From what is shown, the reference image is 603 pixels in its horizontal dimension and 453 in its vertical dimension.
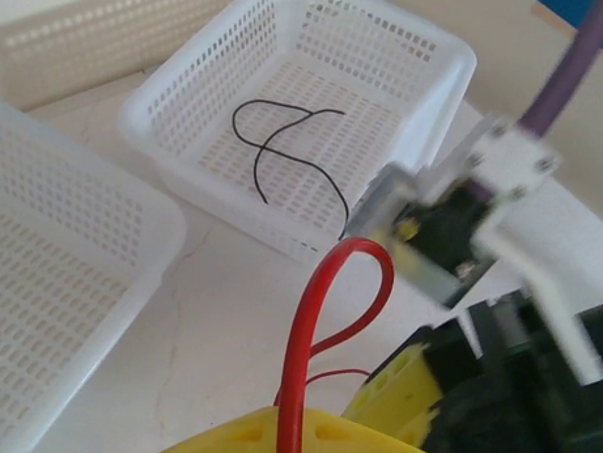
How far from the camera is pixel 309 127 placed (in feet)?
2.03

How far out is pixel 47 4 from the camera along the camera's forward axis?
1.697ft

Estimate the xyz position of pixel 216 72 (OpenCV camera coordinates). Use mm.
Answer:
(-93, -167, 563)

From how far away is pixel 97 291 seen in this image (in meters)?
0.46

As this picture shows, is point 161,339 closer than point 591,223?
Yes

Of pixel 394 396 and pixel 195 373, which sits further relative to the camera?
pixel 195 373

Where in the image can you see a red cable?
[300, 347]

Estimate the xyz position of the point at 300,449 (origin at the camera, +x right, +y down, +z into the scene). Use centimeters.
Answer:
(0.0, 3.1, 7.1)

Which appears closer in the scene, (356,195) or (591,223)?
(356,195)

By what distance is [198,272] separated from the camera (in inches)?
19.41

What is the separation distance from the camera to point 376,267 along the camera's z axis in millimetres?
536

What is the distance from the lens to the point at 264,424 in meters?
0.08

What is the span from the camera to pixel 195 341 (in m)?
0.46

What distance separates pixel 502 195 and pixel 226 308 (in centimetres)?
37.7

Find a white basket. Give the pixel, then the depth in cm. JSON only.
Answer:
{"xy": [437, 62], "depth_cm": 61.7}

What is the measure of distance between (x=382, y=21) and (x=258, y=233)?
0.31 m

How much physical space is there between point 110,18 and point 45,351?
374mm

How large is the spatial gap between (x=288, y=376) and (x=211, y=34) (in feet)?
1.69

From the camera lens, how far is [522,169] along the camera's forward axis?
12.9 centimetres
